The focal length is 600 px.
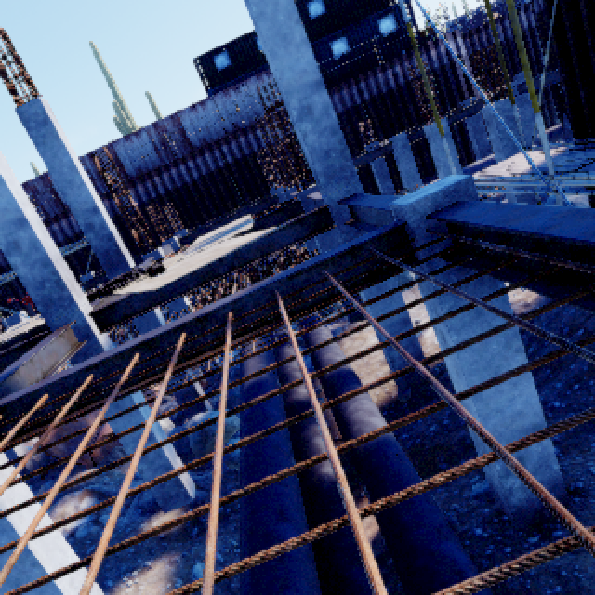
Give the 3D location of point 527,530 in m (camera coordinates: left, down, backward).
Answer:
(-2.38, 2.41, -5.73)

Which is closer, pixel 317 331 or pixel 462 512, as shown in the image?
pixel 462 512

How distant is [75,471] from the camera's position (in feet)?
51.3

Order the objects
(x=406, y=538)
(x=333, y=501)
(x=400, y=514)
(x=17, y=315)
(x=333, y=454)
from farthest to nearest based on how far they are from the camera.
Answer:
(x=17, y=315) > (x=333, y=501) > (x=400, y=514) > (x=406, y=538) > (x=333, y=454)

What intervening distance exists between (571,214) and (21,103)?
14.2 m

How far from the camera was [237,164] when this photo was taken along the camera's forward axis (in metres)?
34.1

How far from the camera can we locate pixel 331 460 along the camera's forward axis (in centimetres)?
196

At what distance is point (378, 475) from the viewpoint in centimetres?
668

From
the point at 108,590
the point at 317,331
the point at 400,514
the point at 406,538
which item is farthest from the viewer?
the point at 317,331

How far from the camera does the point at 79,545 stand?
36.5 ft

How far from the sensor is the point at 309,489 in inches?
276

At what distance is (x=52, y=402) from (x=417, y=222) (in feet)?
11.6

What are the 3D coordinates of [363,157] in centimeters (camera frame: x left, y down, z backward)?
(-270, -535, -2518)

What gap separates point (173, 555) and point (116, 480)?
4.23 metres

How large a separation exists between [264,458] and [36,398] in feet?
8.54

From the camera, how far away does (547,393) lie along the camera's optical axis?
26.8 ft

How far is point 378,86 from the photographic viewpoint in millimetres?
34089

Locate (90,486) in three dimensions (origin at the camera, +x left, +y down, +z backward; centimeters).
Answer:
(481, 443, -1344)

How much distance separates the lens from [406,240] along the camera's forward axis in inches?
209

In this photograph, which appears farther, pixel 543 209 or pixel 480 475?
pixel 480 475

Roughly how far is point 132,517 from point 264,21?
9.14 m

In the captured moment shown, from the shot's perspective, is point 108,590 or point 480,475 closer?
point 480,475

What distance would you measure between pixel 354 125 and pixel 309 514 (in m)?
30.1
